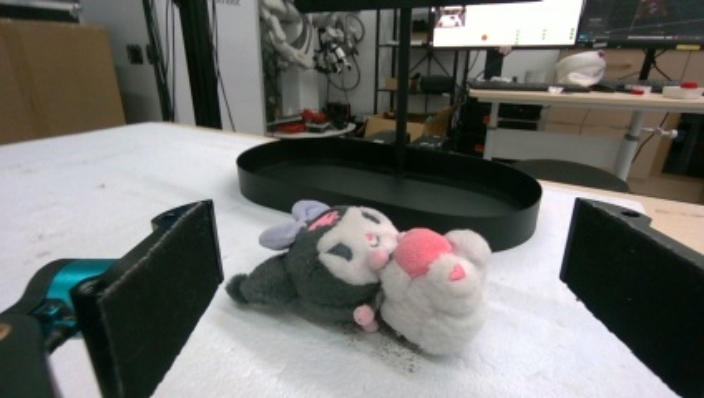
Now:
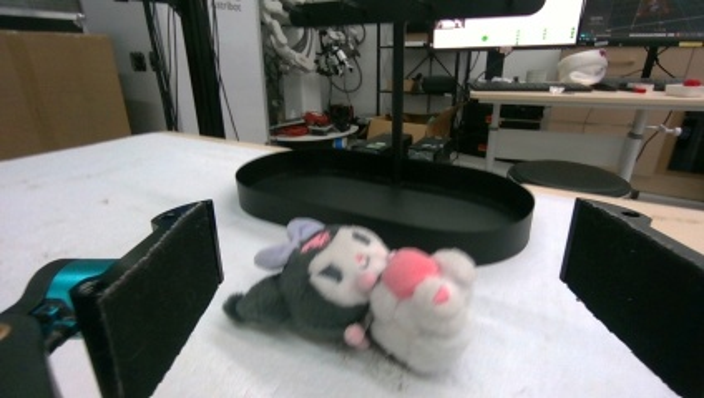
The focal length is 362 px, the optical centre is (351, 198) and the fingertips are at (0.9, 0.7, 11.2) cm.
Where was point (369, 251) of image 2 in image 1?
[379, 229]
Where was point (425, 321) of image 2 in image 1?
[439, 299]
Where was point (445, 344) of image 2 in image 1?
[460, 323]
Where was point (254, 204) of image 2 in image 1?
[256, 191]
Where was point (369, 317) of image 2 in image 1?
[379, 297]
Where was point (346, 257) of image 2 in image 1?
[356, 236]
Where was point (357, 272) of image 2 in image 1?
[368, 251]
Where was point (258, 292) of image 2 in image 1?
[263, 272]
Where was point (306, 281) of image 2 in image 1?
[314, 258]
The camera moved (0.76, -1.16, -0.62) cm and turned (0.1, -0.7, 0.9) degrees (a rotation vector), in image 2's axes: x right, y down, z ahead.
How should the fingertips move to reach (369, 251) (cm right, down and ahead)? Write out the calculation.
In image 1: (379, 229)
Lens distortion: small
With the camera's turn undone = (379, 229) rotated by (-0.1, 0.7, -0.9) degrees = (384, 229)
Disparity in y = 229 - 251 = -22 px
Pixels from centre = 229 - 198 = 31 px
Depth = (focal length * move down - pixels from centre * move ahead) / disparity = (362 * (-1.16) - 31 * (-0.62)) / (-22) = (-419.92 - (-19.22)) / (-22) = -400.7 / (-22) = 18.2 cm
Right of the camera = (x - centre x) * depth / focal length = (369 - 351) * 18.2 / 362 = 0.9 cm
Down from the camera = (y - centre y) * depth / focal length = (251 - 198) * 18.2 / 362 = 2.7 cm
From the fingertips = (right, down, depth) - fingertips = (0.9, 2.7, 18.2) - (0.9, 0.7, 11.2) = (0.0, 2.0, 7.0) cm
Between the fingers? no
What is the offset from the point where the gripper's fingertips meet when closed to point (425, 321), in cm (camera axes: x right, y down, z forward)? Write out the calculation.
In image 1: (439, 299)
Lens distortion: small
With the camera's turn undone = (439, 299) rotated by (-0.1, 0.7, -0.9) degrees = (445, 299)
Disparity in y = 299 - 321 = -22 px
Pixels from centre = 299 - 198 = 101 px
Depth = (focal length * move down - pixels from centre * move ahead) / disparity = (362 * (-1.16) - 101 * (-0.62)) / (-22) = (-419.92 - (-62.62)) / (-22) = -357.3 / (-22) = 16.2 cm
Right of the camera = (x - centre x) * depth / focal length = (425 - 351) * 16.2 / 362 = 3.3 cm
Down from the camera = (y - centre y) * depth / focal length = (321 - 198) * 16.2 / 362 = 5.5 cm
From the fingertips = (right, down, depth) - fingertips = (3.3, 5.5, 16.2) - (0.9, 0.7, 11.2) = (2.4, 4.8, 5.0) cm
Between the fingers? no
